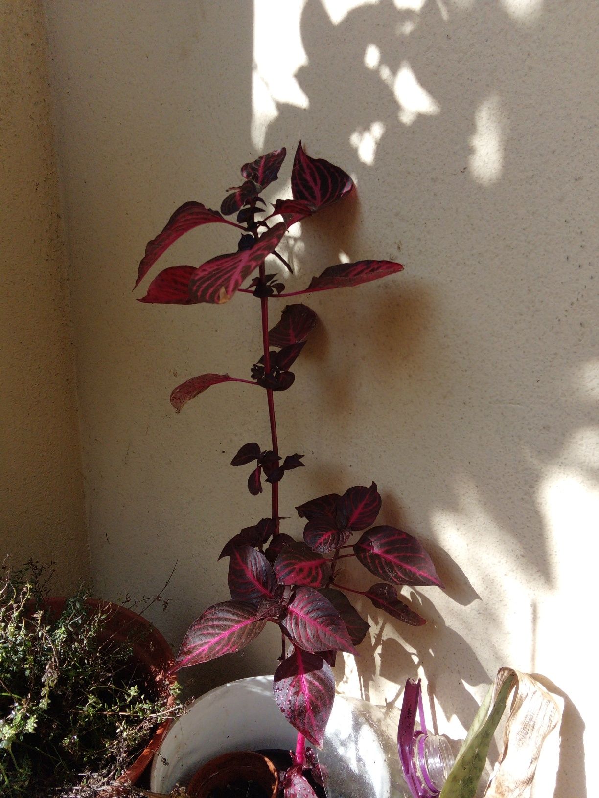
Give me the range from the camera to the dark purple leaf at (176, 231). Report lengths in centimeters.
74.3 cm
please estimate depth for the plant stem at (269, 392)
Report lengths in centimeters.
85.5 cm
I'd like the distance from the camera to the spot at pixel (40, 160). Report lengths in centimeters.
113.0 cm
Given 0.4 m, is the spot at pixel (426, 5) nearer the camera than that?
no
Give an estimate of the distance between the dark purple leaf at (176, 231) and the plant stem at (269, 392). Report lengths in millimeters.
200 mm
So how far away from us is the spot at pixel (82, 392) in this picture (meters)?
1.238 m
